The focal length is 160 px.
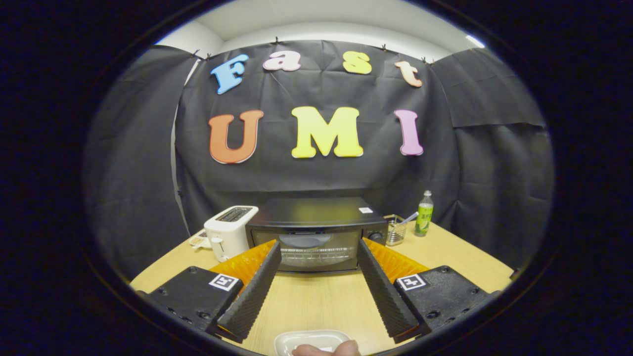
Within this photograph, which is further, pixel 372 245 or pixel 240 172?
pixel 240 172

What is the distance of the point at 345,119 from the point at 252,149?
1.631 ft

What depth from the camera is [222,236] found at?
0.350m

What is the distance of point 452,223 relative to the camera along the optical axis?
2.752ft

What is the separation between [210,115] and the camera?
68.0 cm

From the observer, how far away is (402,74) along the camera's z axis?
0.722 meters

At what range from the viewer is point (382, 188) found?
785 millimetres

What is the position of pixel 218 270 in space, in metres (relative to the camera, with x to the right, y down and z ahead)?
(-0.070, 0.067, 0.078)

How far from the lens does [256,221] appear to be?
34.3 centimetres

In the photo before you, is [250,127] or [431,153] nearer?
[250,127]

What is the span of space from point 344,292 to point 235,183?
0.705m

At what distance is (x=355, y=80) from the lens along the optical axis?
0.731 meters

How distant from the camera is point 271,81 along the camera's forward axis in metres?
0.692

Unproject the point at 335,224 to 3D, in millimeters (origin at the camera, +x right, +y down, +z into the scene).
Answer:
(31, 97, 331)

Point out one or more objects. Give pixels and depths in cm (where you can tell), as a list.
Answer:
- wire holder [394,234]
- green bottle [424,214]: 50.7 cm
- pale dish [312,340]

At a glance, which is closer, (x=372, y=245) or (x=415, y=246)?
(x=372, y=245)

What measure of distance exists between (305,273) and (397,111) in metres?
0.973

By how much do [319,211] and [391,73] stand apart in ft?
3.533
